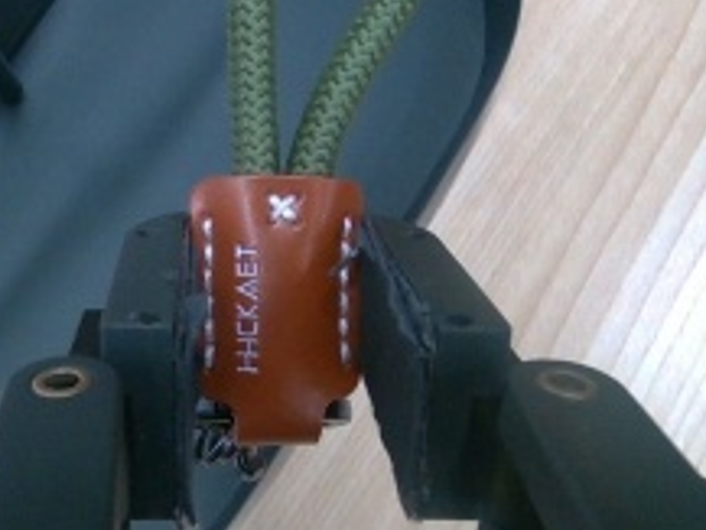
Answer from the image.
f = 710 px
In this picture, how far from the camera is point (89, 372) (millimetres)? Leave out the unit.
73
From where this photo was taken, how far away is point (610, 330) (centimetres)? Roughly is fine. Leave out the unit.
25
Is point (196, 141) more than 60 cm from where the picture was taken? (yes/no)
No
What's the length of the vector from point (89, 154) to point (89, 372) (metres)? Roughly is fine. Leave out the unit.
0.18
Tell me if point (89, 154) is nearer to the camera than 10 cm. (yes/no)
No
